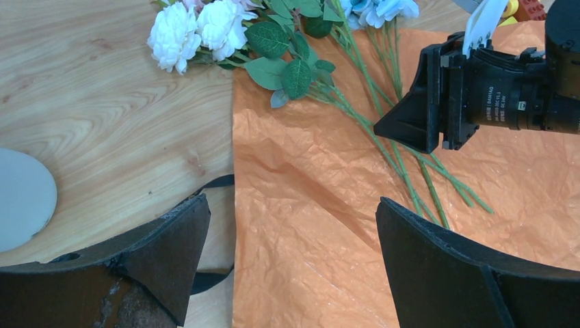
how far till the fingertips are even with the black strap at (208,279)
2.2 centimetres or so.
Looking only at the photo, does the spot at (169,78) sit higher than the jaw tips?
Yes.
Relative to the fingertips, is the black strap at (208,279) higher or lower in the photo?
In the photo, the black strap at (208,279) appears lower than the fingertips.
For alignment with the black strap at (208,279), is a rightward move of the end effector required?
No
